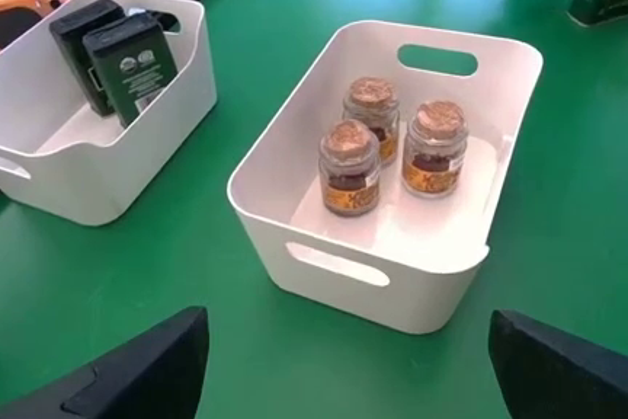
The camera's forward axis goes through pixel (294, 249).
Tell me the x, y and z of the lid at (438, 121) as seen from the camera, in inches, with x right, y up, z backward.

(3.6, 3.2, -11.7)

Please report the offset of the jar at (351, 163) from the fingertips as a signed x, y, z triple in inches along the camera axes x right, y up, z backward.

(1.0, 2.9, -7.4)

